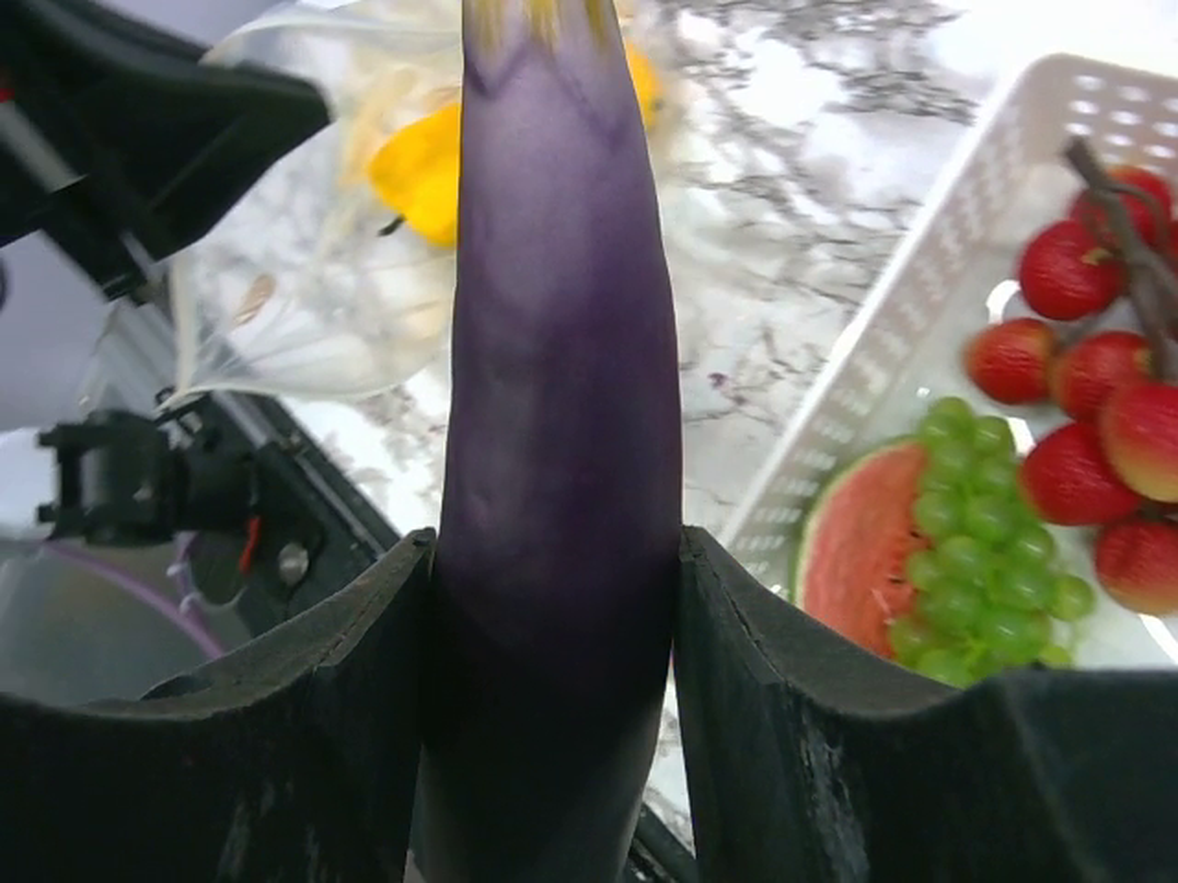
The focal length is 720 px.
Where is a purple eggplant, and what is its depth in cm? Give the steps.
Position in the image: (562, 501)
Edge pixels: (449, 437), (679, 450)
Apparent size = sqrt((679 - 449)^2 + (450 - 437)^2) = 230 px
Actual size: about 3.7 cm
Depth = focal length * actual size / apparent size = 720 * 3.7 / 230 = 11.6 cm
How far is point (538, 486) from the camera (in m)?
0.108
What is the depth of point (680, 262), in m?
0.408
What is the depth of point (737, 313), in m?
0.389
